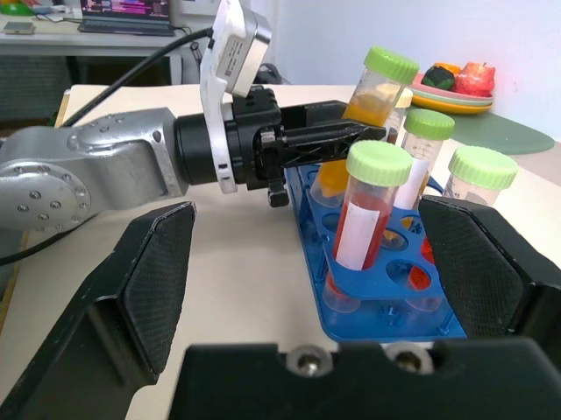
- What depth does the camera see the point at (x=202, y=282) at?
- 24.2cm.
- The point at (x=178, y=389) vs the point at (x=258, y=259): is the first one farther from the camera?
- no
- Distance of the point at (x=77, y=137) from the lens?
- I'd estimate 20.8cm.
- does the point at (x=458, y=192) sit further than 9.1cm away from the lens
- yes
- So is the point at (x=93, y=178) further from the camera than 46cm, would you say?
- no
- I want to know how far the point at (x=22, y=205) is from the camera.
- About 20.2cm.
